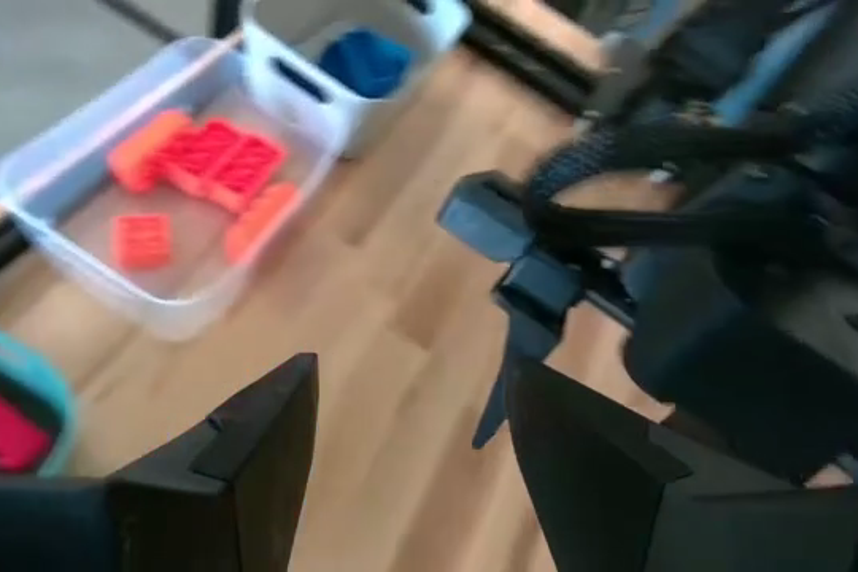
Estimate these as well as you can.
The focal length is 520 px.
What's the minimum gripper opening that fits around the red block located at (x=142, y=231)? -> 3.8 centimeters
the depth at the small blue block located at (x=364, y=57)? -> 48.1 centimeters
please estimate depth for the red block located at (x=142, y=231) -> 35.7 centimeters
